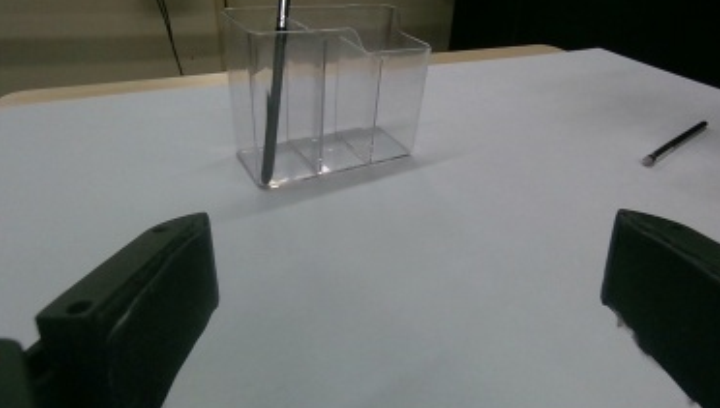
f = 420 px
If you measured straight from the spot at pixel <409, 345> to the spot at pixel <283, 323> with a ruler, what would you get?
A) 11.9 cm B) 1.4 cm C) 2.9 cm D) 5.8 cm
D) 5.8 cm
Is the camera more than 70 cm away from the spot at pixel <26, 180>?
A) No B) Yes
A) No
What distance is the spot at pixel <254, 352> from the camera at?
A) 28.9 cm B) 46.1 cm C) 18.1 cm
C) 18.1 cm
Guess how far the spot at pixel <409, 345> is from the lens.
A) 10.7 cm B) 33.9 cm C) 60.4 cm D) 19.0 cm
D) 19.0 cm
